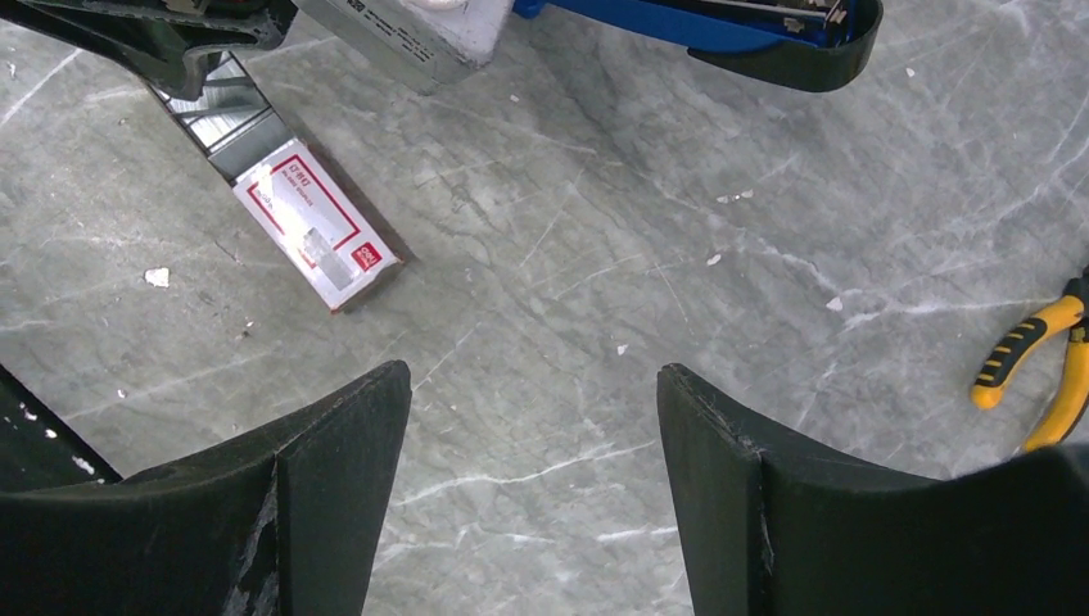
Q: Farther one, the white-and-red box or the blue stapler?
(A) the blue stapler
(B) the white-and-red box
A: (B) the white-and-red box
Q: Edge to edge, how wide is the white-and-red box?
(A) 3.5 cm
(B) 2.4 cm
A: (A) 3.5 cm
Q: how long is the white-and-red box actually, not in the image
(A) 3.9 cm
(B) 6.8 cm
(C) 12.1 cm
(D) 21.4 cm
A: (B) 6.8 cm
